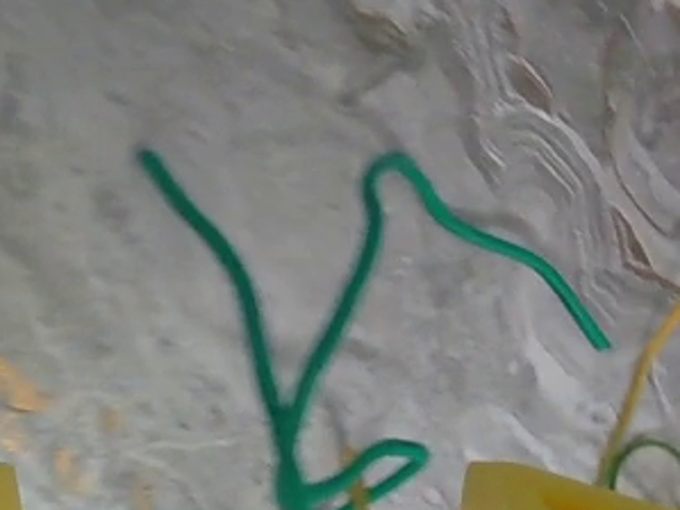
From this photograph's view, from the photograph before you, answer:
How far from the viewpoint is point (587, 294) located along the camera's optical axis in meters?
0.197

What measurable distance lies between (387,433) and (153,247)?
6.5 cm

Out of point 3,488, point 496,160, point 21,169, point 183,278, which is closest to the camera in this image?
point 3,488

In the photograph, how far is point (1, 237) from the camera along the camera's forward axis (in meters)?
0.116

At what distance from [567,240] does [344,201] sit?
2.31 inches

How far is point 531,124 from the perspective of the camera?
172 millimetres

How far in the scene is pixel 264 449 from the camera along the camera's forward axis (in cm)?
15.6

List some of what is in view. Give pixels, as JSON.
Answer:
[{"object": "green cable", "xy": [287, 436]}, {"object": "yellow strand", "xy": [651, 351]}]

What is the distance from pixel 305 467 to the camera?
0.163 meters

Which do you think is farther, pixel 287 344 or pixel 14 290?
pixel 287 344

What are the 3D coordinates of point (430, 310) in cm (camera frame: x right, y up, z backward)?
(1.6, -1.0, -17.0)

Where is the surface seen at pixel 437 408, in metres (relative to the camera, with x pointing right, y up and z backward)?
(0.018, -0.029, -0.179)

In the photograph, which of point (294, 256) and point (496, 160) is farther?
point (496, 160)

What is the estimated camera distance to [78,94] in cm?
11.7

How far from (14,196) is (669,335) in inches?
6.31

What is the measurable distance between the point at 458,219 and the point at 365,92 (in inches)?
1.34

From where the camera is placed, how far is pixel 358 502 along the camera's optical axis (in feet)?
0.568

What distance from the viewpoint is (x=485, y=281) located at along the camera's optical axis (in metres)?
0.177
